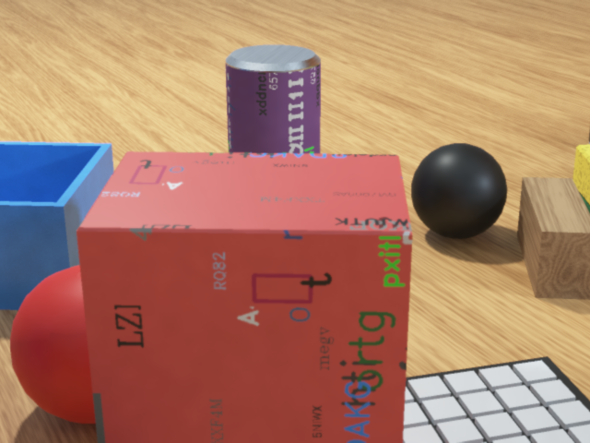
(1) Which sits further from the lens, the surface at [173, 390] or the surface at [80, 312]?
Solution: surface at [80, 312]
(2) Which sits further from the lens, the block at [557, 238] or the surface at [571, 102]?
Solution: surface at [571, 102]
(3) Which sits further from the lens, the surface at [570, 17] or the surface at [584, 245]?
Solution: surface at [570, 17]
